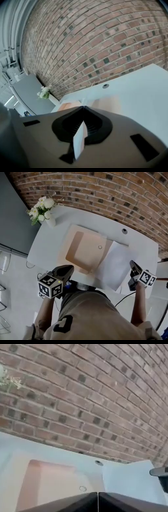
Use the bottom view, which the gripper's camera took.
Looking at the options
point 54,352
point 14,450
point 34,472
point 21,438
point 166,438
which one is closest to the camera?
point 34,472

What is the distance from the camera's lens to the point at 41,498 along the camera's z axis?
0.276m

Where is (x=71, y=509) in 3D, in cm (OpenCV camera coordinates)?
(-1.1, 5.8, 6.6)

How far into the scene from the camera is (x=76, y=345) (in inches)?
19.30

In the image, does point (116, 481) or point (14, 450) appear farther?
point (14, 450)

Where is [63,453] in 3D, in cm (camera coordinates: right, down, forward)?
(-11.5, 14.4, 60.0)

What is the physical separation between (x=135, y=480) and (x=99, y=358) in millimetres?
617

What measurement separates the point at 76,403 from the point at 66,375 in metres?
0.153

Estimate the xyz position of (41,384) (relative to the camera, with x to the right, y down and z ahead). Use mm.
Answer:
(-212, -215, 510)

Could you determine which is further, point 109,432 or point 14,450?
point 109,432

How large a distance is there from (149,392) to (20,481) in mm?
882

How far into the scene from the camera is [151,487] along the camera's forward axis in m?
0.305

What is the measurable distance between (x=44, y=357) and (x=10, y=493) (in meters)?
0.556

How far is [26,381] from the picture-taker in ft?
1.599

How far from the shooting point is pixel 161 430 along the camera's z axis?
0.867 metres

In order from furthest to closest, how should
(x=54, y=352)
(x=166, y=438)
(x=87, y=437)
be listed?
1. (x=166, y=438)
2. (x=87, y=437)
3. (x=54, y=352)

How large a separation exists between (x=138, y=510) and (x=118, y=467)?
384 millimetres

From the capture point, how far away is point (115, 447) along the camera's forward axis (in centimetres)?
76.7

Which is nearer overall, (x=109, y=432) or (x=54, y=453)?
(x=54, y=453)

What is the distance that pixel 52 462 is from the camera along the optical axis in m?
0.380

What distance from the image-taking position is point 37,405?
1.766 feet

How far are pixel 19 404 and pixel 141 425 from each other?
2.662 ft

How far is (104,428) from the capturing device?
0.690 meters
